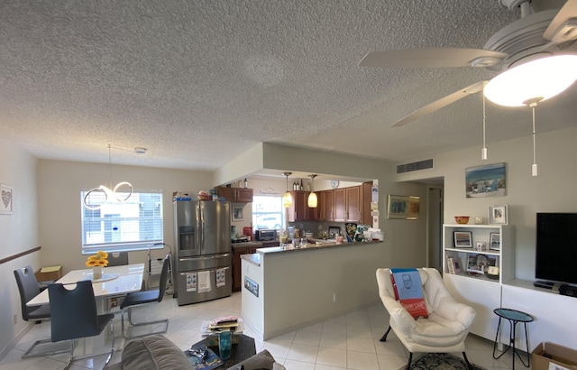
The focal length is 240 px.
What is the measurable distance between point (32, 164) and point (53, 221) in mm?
1013

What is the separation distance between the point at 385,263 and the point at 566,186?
8.36ft

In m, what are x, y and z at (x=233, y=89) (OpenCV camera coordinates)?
(-0.40, -0.70, 1.78)

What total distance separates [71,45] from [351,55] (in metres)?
1.49

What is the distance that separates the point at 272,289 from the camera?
10.3ft

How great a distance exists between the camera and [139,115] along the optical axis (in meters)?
2.27

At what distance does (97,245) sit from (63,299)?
98.1 inches

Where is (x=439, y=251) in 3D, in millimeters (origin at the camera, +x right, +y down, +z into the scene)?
(3269, 1435, 5238)

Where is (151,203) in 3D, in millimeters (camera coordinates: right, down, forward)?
(-2901, 390, 5105)

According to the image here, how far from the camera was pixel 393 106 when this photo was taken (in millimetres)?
2084

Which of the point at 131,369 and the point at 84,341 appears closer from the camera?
the point at 131,369

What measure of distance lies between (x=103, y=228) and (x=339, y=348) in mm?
4681

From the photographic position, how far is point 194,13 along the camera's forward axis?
1.06 meters

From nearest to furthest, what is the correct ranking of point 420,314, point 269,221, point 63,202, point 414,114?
point 414,114 → point 420,314 → point 63,202 → point 269,221

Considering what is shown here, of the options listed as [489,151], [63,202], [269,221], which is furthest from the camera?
[269,221]

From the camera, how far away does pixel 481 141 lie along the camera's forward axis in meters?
3.22

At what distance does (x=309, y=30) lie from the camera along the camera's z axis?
3.89 feet

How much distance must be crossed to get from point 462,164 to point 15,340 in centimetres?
643

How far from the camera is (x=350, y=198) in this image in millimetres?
5383

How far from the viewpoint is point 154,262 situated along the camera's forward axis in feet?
16.0

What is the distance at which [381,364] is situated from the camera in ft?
8.32

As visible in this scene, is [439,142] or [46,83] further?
[439,142]
